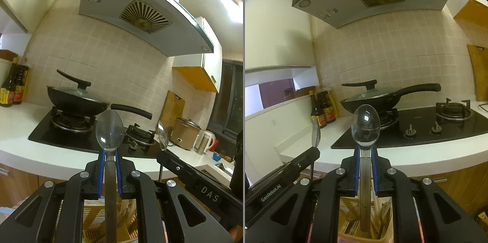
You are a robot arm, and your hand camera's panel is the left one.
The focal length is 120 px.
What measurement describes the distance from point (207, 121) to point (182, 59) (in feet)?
2.855

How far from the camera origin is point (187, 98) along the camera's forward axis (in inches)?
47.32

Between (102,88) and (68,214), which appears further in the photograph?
(102,88)

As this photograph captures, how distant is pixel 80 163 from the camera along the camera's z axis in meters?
0.282

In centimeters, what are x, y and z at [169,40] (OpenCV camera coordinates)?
(38.8, -62.8, 67.3)

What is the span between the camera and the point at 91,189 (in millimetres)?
64

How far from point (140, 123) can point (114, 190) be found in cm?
96.3

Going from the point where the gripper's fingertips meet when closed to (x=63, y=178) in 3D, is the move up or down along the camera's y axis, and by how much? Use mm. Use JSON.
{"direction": "down", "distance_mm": 114}

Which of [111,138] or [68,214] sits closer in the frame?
[68,214]

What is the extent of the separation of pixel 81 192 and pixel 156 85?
1.060m

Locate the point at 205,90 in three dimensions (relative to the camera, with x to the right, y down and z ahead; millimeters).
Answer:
(1050, -378, 1099)

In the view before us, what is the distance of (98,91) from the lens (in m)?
0.809

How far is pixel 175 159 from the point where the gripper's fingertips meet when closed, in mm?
84

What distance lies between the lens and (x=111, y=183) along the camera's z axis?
9.7cm

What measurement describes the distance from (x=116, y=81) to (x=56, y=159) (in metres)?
0.720

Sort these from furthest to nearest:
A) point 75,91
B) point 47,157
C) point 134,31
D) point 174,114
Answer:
point 174,114 > point 134,31 > point 75,91 > point 47,157

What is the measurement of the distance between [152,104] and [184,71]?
19.81 inches

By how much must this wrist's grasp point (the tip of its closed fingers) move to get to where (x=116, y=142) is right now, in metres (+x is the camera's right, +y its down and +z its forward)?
(0.007, -0.014, -0.004)

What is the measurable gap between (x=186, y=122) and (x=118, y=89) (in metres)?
0.632

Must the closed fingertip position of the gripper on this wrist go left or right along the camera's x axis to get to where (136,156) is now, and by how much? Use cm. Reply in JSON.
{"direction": "right", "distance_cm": 7.6}

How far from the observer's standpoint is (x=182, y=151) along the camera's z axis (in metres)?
0.809

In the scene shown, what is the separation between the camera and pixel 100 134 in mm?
130

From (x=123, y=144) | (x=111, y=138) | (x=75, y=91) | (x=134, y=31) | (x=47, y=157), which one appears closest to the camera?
(x=111, y=138)

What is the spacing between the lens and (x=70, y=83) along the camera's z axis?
2.341ft

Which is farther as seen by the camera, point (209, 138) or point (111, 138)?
point (209, 138)

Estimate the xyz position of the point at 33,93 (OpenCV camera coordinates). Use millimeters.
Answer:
(-611, -205, 615)

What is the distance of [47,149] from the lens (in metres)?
0.276
